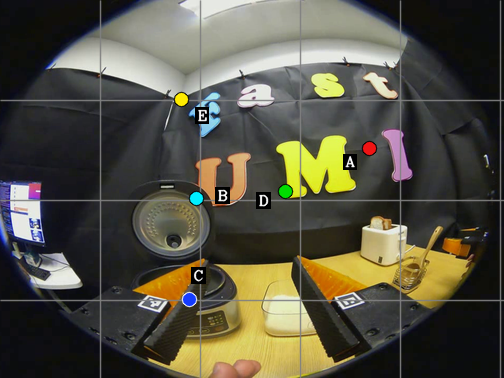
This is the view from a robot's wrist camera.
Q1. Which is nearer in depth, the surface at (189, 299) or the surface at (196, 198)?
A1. the surface at (189, 299)

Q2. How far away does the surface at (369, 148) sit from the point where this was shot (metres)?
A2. approximately 0.604 m

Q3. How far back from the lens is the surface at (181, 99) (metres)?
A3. approximately 1.056 m

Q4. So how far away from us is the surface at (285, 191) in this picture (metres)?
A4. approximately 0.737 m

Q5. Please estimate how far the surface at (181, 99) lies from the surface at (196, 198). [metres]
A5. approximately 1.161 m

